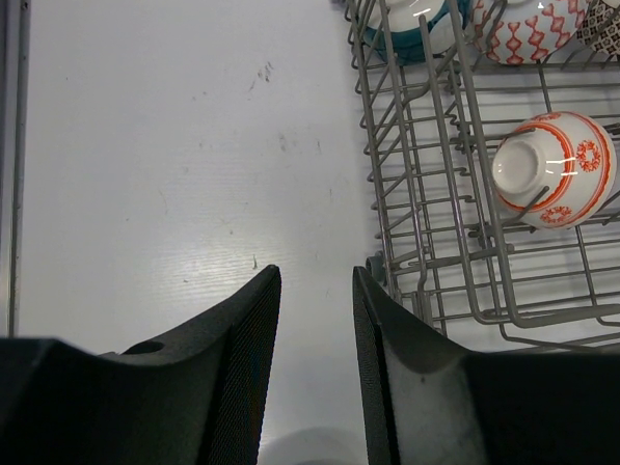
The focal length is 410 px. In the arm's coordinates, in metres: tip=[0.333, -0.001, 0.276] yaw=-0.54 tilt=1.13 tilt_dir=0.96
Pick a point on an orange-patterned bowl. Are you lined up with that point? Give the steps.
Orange-patterned bowl: at (566, 156)
Spot straight below the gripper: (288, 307)
Gap right in the image: about 0.226 m
Gap up in the image: about 0.124 m
Image right, in the arm's axes = (cos(yaw), sin(yaw)) = (cos(-0.54), sin(-0.54)) = (0.858, -0.514)
Image up, in the arm's axes = (-sin(yaw), cos(yaw)) = (0.514, 0.858)
Move = gap right * image right + gap up * image up = 0.226 * (0.858, -0.514) + 0.124 * (0.514, 0.858) = (0.258, -0.010) m
Goal = tip + move = (0.333, -0.001) + (0.258, -0.010) = (0.591, -0.011) m
Length of the move = sqrt(0.258^2 + (-0.010)^2) = 0.258 m
Lined up (within 0.02 m)? 0.258 >= 0.02, so no
